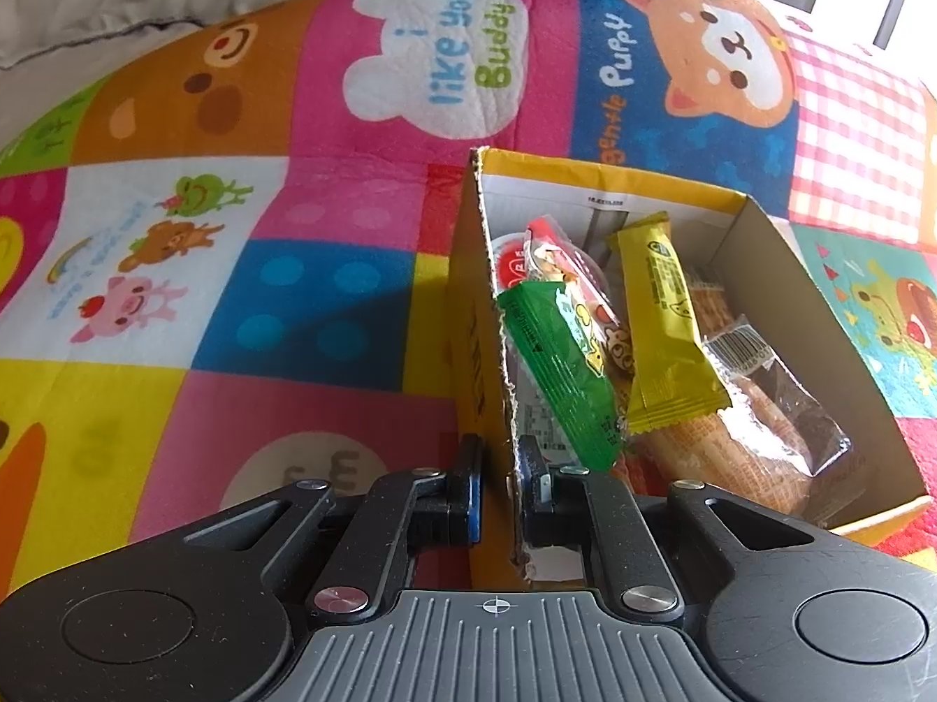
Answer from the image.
**Question:** Report the point-to-point distance between the yellow cardboard box seen at 720,230 and the green packet seen at 553,337.
a) 6.8 cm
b) 24.6 cm
c) 16.1 cm
d) 10.5 cm
**Answer:** c)

**Question:** Depth reading at the yellow packet seen at 676,385?
a) 7.0 cm
b) 16.2 cm
c) 24.5 cm
d) 10.7 cm
**Answer:** b)

**Question:** Actual length of the green packet seen at 553,337, please.
a) 3.3 cm
b) 10.8 cm
c) 6.0 cm
d) 19.6 cm
**Answer:** c)

**Question:** Give me the depth of the yellow cardboard box.
a) 13.1 cm
b) 26.4 cm
**Answer:** b)

